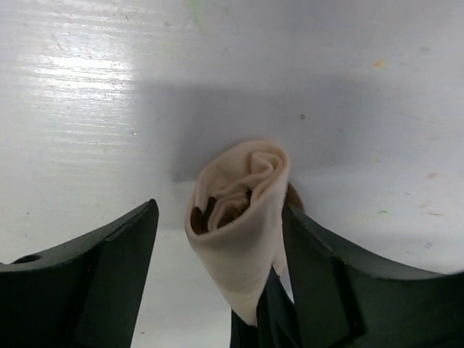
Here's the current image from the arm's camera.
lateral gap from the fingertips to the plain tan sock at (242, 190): right: 1.2 centimetres
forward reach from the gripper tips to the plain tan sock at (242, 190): 1.0 centimetres
